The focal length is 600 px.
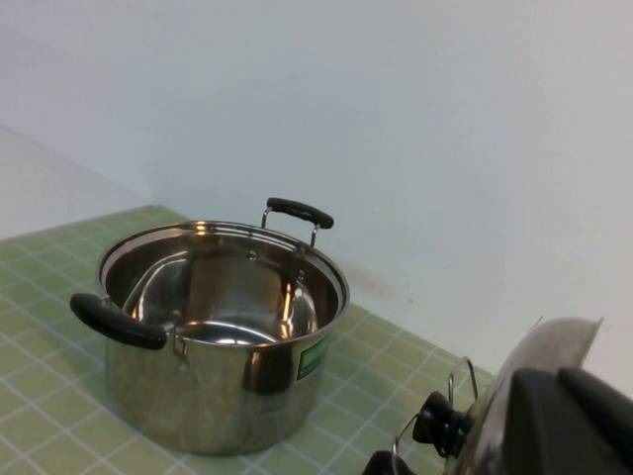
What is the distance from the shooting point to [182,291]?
64.7cm

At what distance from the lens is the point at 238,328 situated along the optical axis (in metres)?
0.66

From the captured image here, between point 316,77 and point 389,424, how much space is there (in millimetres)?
403

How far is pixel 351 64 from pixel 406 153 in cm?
11.9

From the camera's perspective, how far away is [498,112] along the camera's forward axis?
0.61 metres

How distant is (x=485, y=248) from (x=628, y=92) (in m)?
0.21

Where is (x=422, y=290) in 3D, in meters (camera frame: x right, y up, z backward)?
(0.133, -0.049, -0.735)

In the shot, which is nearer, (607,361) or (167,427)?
(167,427)

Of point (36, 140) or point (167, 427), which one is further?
point (36, 140)

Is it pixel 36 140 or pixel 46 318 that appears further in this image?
pixel 36 140

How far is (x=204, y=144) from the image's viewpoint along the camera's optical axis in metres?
0.85

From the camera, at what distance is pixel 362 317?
75.1 centimetres

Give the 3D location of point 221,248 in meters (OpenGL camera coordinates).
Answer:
(-0.102, 0.002, -0.656)

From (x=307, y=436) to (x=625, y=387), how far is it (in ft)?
1.13

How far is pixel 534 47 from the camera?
57.6cm

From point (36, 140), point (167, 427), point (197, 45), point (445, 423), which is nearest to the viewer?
point (445, 423)

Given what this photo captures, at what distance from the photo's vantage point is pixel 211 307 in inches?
26.13

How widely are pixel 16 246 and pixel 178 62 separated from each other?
32.3cm

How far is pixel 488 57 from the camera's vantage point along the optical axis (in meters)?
0.60

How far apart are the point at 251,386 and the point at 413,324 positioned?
0.32 meters

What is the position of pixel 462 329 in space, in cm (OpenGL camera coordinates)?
(17.8, -9.4, -72.3)

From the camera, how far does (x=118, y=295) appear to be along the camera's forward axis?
0.56 m

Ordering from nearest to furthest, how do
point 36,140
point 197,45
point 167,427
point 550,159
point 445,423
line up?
point 445,423, point 167,427, point 550,159, point 197,45, point 36,140
